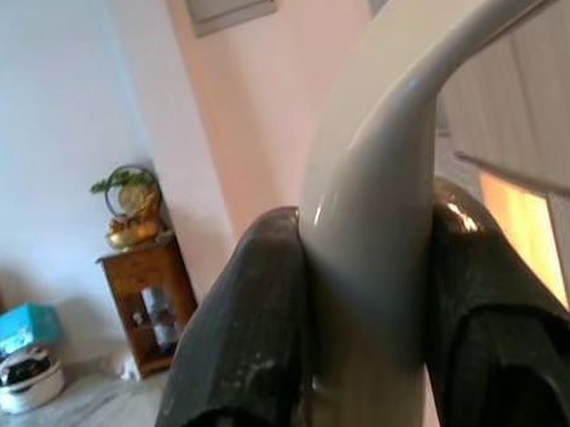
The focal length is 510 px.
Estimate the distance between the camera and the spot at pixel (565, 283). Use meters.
roughly 0.983 m
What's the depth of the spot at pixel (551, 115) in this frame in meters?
roughly 0.832 m
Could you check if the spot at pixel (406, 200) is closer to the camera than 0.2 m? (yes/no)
yes
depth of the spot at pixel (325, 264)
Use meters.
roughly 0.073 m
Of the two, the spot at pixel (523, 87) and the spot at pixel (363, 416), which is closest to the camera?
the spot at pixel (363, 416)
